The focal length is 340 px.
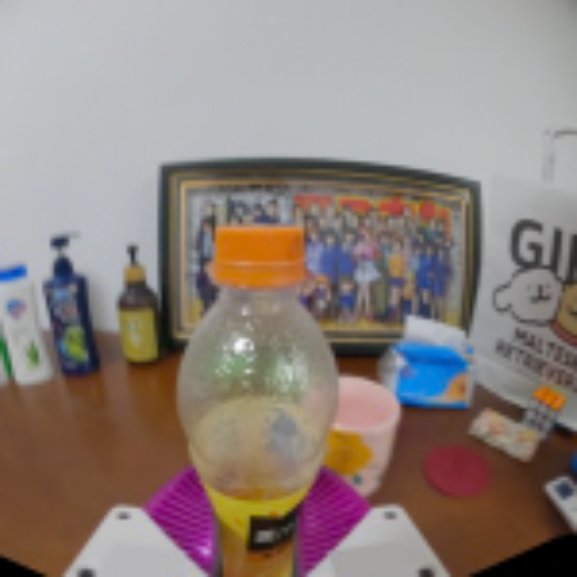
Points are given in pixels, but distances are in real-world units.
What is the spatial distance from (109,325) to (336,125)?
65.6 centimetres

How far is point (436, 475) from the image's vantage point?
0.310 meters

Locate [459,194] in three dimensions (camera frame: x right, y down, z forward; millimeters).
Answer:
(341, -195, 588)

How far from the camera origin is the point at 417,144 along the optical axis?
2.031 feet

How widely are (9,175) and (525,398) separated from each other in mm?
1234

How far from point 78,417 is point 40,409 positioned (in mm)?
79

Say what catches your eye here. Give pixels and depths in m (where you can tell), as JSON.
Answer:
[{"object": "light blue box", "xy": [428, 375], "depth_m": 0.452}, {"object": "brown wooden desk", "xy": [21, 478], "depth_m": 0.241}, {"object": "clear plastic bottle", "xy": [255, 421]}, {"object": "framed group photograph", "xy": [321, 255], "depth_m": 0.598}, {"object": "white bag", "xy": [559, 317]}, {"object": "small cup", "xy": [363, 440], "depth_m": 0.259}]

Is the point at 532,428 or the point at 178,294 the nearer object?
the point at 532,428

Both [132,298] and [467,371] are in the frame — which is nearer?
[467,371]

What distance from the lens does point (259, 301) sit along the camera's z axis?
0.084 meters

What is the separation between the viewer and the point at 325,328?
23.92 inches

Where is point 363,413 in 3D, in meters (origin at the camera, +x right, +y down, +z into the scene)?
(0.082, 0.130, 0.333)

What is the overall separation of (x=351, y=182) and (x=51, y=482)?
64.6 cm

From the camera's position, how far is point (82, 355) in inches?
18.58

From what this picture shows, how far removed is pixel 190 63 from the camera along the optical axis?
574mm

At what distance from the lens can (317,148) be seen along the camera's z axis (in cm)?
62.1

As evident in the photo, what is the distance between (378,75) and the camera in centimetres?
58.7
